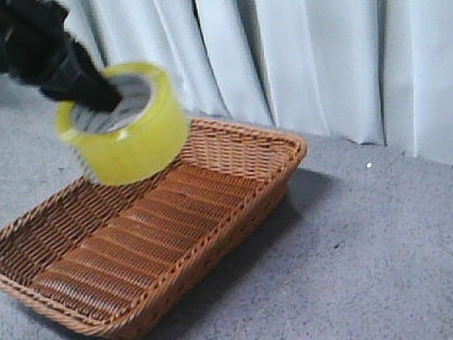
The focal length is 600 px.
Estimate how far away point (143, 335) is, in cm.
59.0
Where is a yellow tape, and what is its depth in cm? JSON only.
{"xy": [127, 145], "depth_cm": 52.3}
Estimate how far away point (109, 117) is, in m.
0.519
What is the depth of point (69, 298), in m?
0.646
